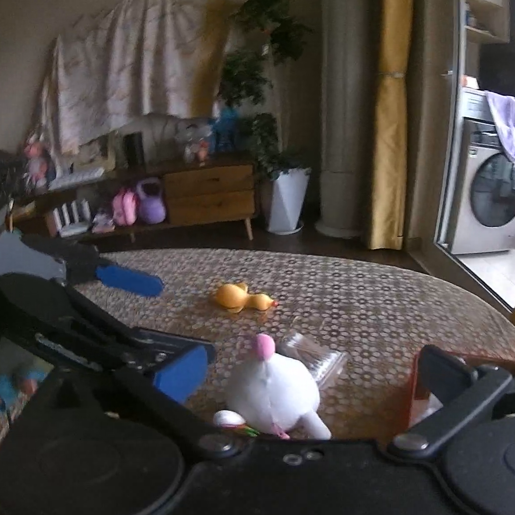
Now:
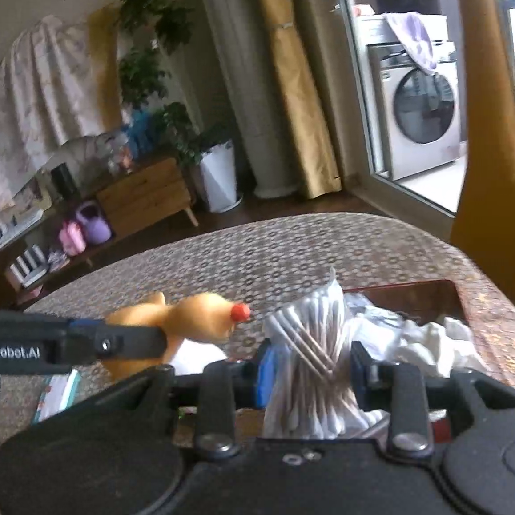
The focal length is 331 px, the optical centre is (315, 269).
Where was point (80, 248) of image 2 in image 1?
[130, 220]
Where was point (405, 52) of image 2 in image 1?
[495, 133]
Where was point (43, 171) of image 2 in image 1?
[117, 133]
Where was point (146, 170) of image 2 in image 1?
[220, 169]
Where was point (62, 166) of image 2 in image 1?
[138, 135]
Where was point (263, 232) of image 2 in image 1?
[350, 271]
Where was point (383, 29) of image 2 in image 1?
[481, 106]
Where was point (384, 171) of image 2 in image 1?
[445, 243]
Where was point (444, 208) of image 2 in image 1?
[497, 294]
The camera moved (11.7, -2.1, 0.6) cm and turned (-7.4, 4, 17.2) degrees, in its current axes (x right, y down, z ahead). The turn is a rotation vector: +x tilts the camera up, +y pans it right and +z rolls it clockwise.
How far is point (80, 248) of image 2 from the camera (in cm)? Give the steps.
Same point in image 1: (130, 220)
Lens distortion: too large to triangulate
Estimated depth: about 156.2 cm
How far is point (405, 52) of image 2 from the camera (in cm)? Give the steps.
Same point in image 1: (495, 133)
Lens distortion: too large to triangulate
Estimated depth: about 143.2 cm
